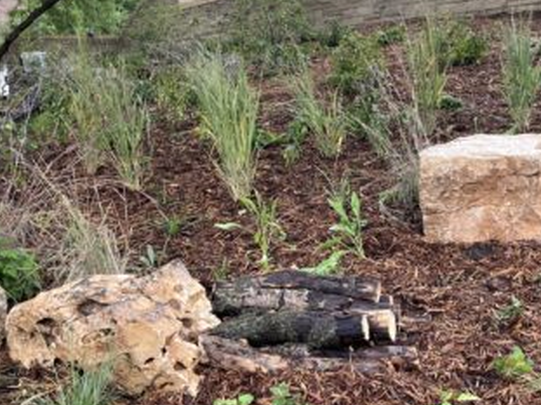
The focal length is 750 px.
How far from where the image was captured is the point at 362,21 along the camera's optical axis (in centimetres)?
992

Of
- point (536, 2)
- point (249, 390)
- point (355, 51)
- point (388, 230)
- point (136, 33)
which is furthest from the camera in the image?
point (136, 33)

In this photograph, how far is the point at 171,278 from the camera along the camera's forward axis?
2367mm

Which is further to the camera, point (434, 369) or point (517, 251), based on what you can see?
point (517, 251)

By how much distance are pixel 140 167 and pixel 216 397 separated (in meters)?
2.08

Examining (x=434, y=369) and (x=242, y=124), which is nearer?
(x=434, y=369)

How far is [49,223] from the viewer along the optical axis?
3179mm

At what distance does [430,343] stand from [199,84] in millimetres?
2216

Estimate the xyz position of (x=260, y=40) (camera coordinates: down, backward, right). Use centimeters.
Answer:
(-177, -820, -11)

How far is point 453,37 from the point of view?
5.60 meters

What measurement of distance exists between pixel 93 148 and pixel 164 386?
7.16 feet

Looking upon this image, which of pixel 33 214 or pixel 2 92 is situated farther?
pixel 2 92

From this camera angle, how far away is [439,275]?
2782 mm

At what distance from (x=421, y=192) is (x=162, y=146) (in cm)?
195

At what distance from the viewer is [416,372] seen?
2151 millimetres

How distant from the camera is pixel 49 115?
4.91m

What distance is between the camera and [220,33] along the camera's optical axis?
9774 millimetres

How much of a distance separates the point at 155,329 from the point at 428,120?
2.49m

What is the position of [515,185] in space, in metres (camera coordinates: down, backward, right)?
(-0.07, -3.01, 1.00)

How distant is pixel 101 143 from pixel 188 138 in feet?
2.41

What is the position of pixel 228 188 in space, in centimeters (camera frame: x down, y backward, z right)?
(-7, -367, -20)

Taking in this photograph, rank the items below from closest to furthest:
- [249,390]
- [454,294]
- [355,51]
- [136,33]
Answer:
[249,390] → [454,294] → [355,51] → [136,33]

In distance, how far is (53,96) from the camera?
5252 millimetres
